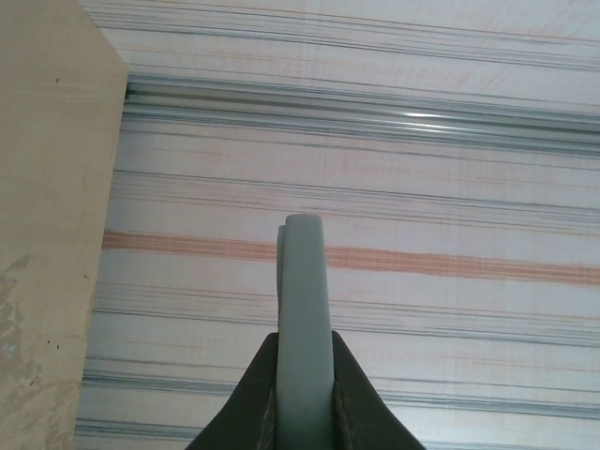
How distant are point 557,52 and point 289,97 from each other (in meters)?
0.383

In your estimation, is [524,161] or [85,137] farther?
[524,161]

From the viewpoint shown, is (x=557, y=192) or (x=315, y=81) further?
(x=557, y=192)

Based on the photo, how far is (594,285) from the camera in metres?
0.635

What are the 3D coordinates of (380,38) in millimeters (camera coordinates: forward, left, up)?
(468, -108, 237)

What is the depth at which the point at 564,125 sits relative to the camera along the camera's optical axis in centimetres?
63.7

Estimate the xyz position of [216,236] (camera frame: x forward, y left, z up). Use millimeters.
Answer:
(621, 136, -24)

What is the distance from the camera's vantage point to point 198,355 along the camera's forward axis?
0.595 m

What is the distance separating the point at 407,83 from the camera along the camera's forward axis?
1.850 ft

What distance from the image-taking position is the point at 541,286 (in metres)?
0.631

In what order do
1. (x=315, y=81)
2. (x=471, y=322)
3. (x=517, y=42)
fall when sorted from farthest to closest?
(x=471, y=322), (x=315, y=81), (x=517, y=42)

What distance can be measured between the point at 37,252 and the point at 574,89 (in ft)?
2.484

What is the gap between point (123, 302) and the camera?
601 millimetres

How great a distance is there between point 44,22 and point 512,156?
0.721 meters

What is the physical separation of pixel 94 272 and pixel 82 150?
0.176 meters

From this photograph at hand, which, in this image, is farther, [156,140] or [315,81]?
[156,140]

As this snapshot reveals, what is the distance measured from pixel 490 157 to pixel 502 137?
3.9 cm

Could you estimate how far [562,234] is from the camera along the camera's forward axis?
0.644 m

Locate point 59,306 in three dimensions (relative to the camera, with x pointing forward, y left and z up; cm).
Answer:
(45.2, 29.6, -10.4)

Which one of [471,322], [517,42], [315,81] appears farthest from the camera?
[471,322]

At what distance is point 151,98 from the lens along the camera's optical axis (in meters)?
0.627

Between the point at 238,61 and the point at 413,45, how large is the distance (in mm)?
250

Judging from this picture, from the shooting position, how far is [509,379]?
0.609 metres
